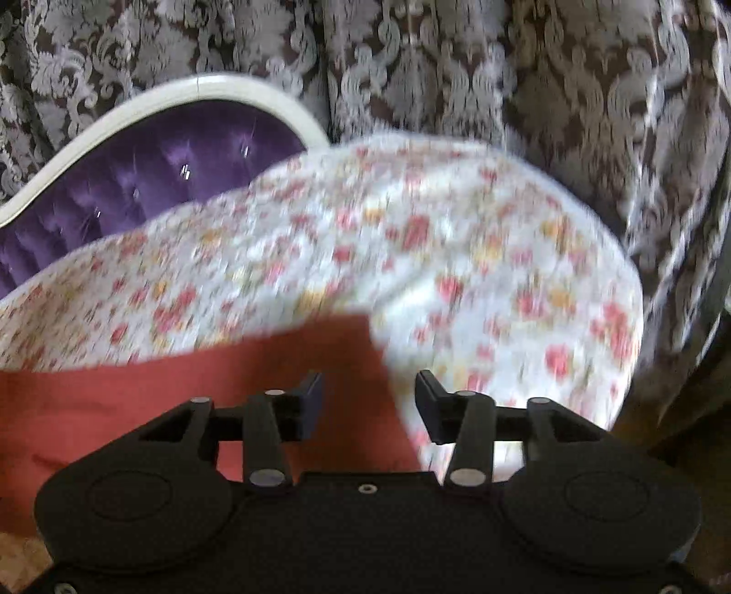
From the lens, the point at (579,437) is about 72mm away.
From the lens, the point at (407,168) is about 448mm away.
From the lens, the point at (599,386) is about 213mm away.
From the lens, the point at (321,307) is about 278mm away.
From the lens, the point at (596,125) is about 363mm away.
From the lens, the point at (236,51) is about 430mm away.
